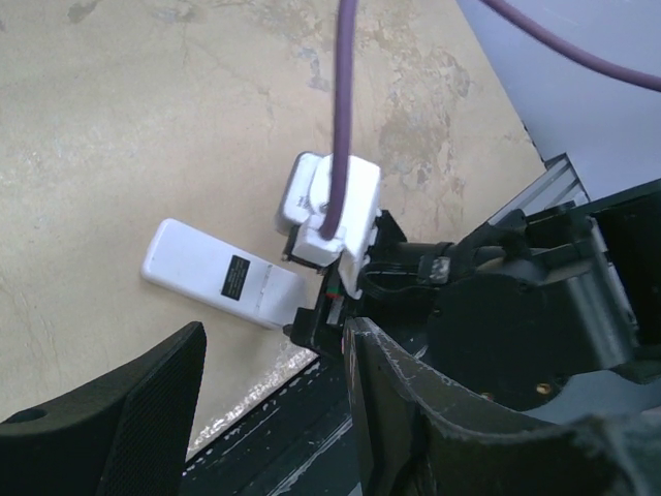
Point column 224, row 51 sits 444 mm from the camera.
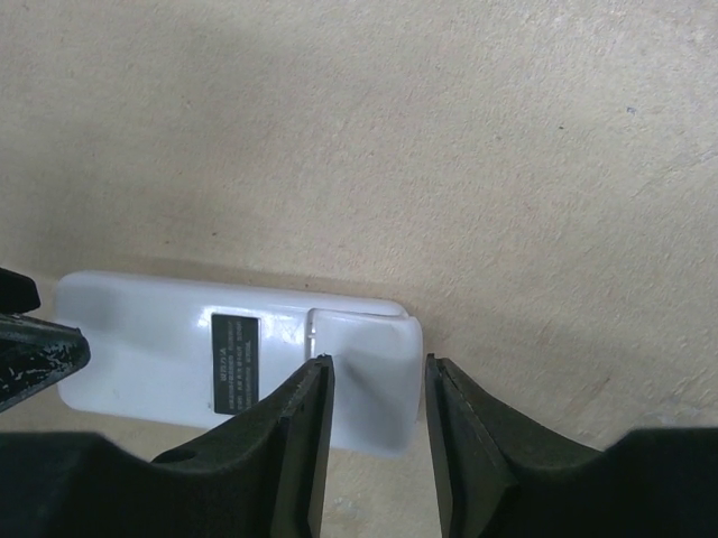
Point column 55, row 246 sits 200 mm from the camera.
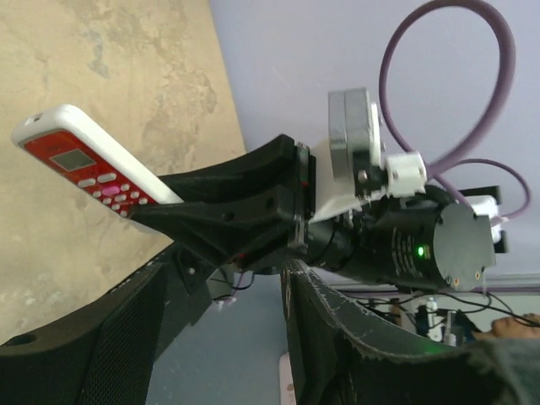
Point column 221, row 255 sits 273 mm from the camera.
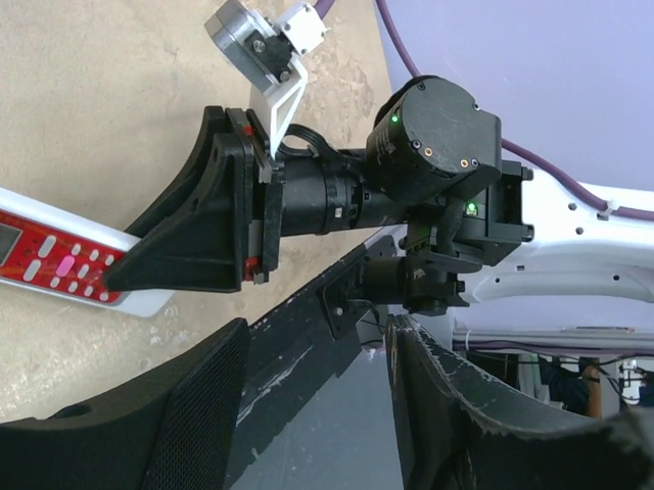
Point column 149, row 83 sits 359 mm from the camera.
